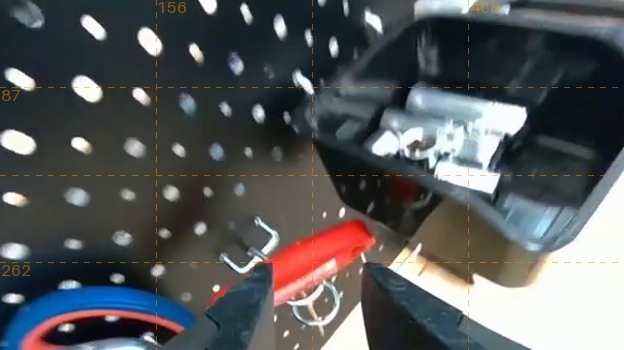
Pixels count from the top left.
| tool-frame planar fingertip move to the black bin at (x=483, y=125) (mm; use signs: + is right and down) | +83, -31 |
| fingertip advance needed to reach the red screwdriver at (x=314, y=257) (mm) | 50 |
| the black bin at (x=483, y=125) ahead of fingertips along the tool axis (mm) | 97 |
